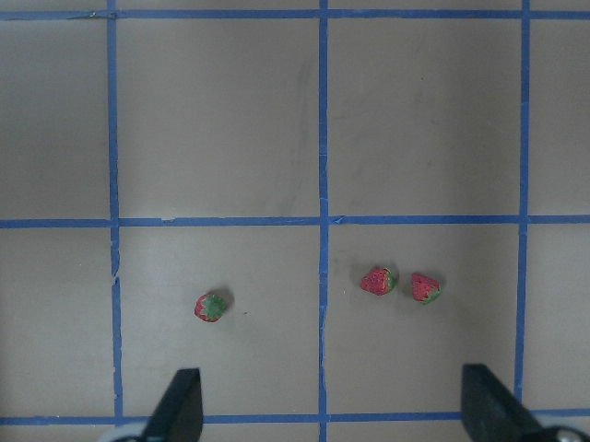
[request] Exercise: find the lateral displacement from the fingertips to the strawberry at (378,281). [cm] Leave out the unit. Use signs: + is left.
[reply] -7.7
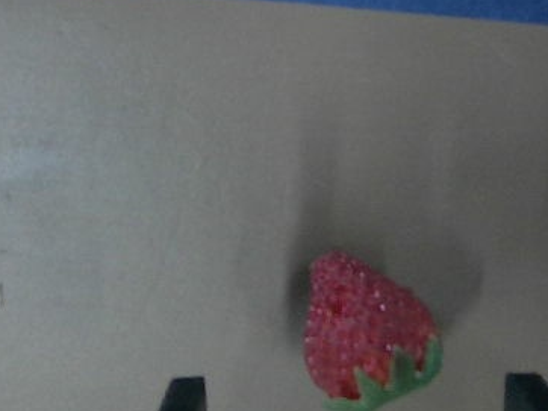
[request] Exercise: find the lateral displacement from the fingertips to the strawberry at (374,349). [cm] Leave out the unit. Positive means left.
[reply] -0.4
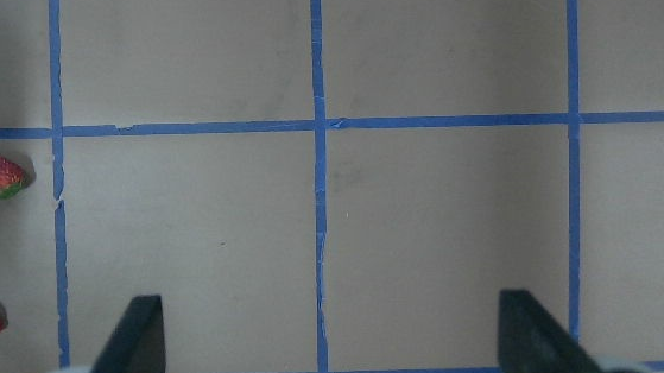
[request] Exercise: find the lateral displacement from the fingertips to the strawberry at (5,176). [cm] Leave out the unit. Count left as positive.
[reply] 26.2
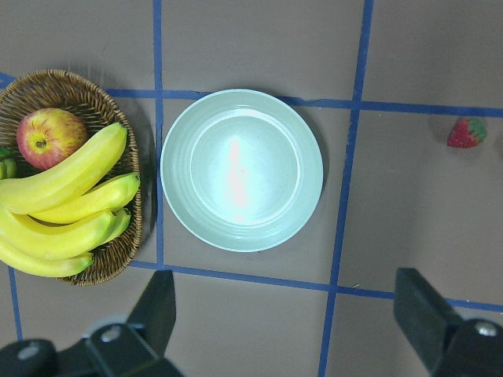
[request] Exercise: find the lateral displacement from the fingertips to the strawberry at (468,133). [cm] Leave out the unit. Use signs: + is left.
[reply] -20.4
